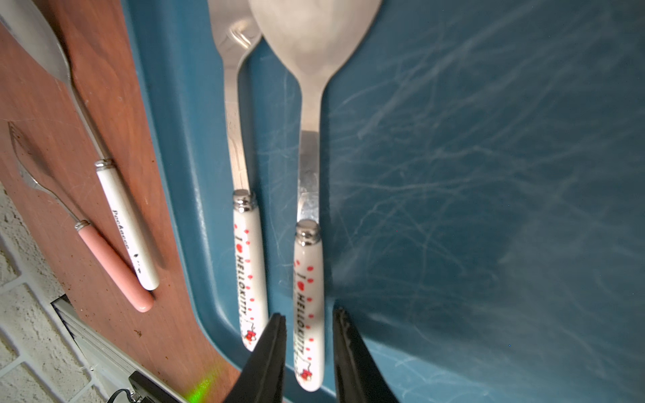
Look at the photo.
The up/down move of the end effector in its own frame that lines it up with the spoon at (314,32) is 98 millimetres up.
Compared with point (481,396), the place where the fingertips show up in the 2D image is higher.
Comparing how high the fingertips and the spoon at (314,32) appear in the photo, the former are lower.
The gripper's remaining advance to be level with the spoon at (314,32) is 8 millimetres.
